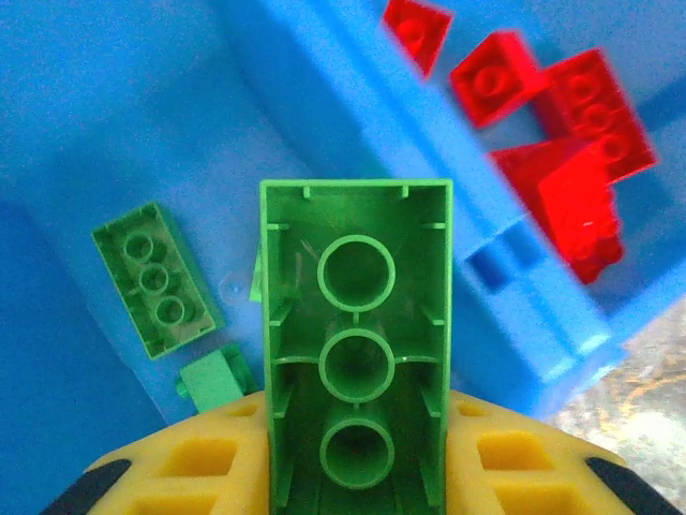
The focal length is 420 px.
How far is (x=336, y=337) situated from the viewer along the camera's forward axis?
74 millimetres

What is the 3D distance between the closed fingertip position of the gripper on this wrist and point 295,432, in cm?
1.4

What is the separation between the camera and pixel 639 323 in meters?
0.159

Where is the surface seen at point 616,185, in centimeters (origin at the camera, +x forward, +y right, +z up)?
(21.8, 14.0, 3.8)

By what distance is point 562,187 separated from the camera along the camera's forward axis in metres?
0.172

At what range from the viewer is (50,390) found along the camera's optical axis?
145 millimetres

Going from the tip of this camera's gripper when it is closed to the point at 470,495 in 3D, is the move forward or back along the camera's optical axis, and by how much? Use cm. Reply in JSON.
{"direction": "back", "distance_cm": 3.9}

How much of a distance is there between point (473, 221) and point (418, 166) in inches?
0.74

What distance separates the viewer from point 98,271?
0.204 meters

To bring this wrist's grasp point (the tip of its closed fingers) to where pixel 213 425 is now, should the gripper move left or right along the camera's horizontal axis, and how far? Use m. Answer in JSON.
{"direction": "left", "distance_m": 0.025}

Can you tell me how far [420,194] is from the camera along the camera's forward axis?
0.086 metres

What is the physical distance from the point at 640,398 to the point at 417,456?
0.186m

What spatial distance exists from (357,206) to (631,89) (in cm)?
19.5

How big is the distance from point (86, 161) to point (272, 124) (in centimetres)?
9.4

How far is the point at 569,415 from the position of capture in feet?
0.688

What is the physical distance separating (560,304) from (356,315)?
0.055 metres

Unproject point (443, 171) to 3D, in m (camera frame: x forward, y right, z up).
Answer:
(0.103, 0.023, 0.021)

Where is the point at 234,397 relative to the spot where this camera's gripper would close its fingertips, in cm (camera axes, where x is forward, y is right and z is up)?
(7.7, -4.7, -2.1)

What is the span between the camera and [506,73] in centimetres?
19.0

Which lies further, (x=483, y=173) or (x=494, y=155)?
(x=494, y=155)

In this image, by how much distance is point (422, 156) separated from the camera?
0.103 metres

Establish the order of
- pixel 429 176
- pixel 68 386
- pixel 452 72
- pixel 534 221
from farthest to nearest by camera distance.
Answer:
1. pixel 452 72
2. pixel 534 221
3. pixel 68 386
4. pixel 429 176

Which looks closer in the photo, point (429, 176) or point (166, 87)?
point (429, 176)

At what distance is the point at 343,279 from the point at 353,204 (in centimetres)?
1.6

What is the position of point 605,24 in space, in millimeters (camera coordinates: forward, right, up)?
(199, 123, 112)

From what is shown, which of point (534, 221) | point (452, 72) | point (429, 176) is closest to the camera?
point (429, 176)

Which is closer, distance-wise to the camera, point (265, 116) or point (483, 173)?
point (483, 173)
